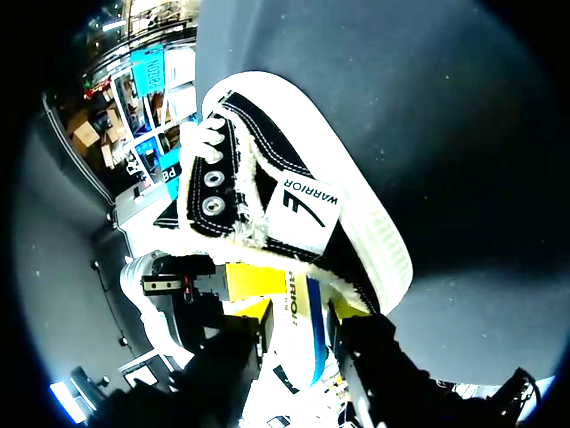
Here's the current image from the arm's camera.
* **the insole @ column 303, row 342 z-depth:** 10.5 cm
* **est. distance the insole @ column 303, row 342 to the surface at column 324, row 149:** 12.2 cm
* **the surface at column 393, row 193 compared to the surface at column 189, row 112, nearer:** the surface at column 393, row 193
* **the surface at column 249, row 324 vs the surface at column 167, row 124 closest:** the surface at column 249, row 324
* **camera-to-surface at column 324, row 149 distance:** 10.3 cm
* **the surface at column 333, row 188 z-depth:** 9.9 cm
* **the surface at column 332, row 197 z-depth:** 9.9 cm
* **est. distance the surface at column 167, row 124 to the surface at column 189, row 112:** 45.6 cm
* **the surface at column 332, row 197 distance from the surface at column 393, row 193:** 3.8 cm
